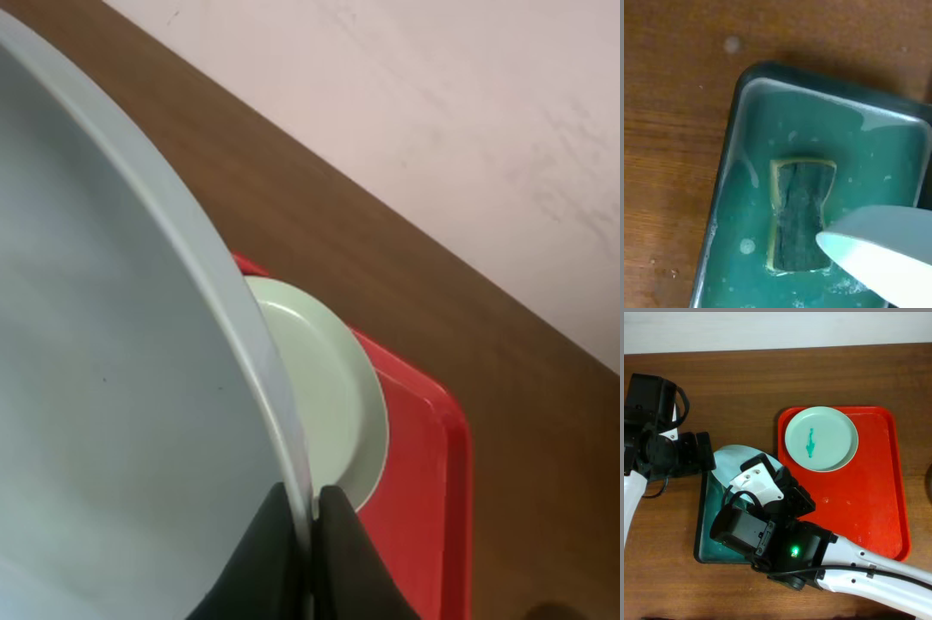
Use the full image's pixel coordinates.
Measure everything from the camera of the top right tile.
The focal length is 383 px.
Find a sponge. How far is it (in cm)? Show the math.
Pixel: (802, 214)
Endpoints: (800, 270), (804, 158)
Apparent span = sqrt((804 - 800)^2 + (270 - 158)^2) = 112 px
Real span: about 9.3 cm
Depth = focal length * real span / apparent span = 383 * 9.3 / 112 = 31.8 cm
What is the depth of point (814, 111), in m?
0.321
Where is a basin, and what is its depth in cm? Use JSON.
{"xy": [724, 202], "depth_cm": 32.8}
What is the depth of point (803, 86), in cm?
31.3
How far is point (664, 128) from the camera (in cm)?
32.0
